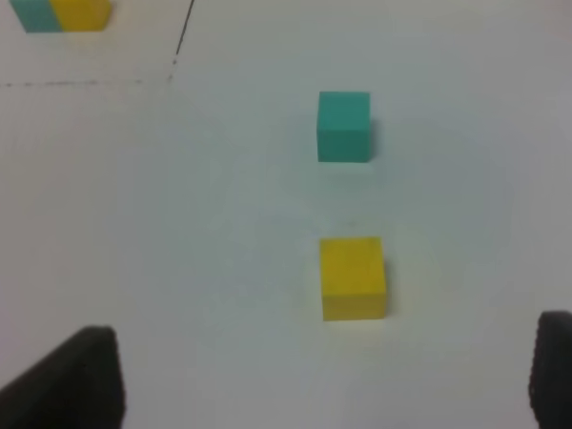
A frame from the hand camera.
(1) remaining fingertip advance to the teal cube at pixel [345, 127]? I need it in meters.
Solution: about 0.321 m
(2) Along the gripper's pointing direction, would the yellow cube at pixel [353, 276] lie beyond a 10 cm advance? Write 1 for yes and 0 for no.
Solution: 1
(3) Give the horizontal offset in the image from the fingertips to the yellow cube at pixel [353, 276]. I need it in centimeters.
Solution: 3.0 cm right
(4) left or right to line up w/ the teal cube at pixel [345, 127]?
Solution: right
